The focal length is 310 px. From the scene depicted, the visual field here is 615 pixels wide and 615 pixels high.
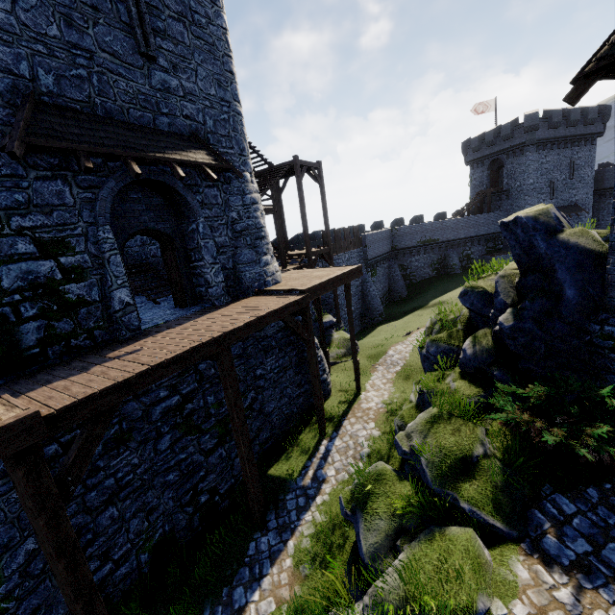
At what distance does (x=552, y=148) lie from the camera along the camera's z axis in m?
36.0

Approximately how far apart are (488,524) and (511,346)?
440 centimetres

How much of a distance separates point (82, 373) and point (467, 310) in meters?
12.2

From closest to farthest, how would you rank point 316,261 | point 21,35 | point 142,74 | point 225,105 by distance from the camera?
point 21,35, point 142,74, point 225,105, point 316,261

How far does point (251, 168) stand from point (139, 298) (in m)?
8.54

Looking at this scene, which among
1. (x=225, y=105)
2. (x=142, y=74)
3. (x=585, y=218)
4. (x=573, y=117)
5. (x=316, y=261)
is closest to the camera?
(x=142, y=74)

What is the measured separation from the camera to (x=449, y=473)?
21.0 ft

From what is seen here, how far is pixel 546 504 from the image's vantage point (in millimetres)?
5562

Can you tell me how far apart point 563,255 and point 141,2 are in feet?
44.1

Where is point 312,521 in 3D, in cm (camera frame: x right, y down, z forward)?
(15, 607, 873)

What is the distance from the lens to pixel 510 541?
530 cm

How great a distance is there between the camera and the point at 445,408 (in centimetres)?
786

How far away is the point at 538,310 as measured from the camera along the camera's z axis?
8.02 m

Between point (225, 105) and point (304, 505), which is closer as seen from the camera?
point (304, 505)

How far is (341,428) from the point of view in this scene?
12.2m

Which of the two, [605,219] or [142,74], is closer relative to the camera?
[142,74]

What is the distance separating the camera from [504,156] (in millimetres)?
39062

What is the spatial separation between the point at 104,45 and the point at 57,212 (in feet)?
15.2

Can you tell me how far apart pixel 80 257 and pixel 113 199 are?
2.35 m

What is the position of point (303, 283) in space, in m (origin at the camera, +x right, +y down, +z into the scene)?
(-0.17, -0.91, 11.95)

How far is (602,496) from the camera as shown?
5.40m

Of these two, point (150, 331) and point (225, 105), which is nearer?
point (150, 331)

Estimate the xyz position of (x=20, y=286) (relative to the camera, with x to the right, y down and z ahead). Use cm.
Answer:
(-615, -44, 659)
